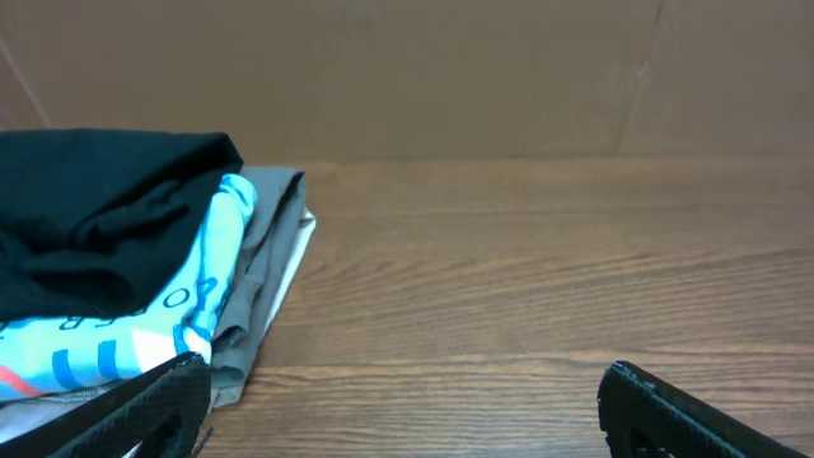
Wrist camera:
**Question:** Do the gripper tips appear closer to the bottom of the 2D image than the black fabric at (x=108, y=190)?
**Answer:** Yes.

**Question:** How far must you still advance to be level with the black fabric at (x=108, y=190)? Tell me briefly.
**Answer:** 18.3 centimetres from the fingertips.

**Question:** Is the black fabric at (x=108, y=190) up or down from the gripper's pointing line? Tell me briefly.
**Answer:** Go down.

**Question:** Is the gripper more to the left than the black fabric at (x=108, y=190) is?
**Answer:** no

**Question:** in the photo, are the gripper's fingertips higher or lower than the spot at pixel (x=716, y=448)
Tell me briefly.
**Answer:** In the photo, the gripper's fingertips appear higher than the spot at pixel (x=716, y=448).

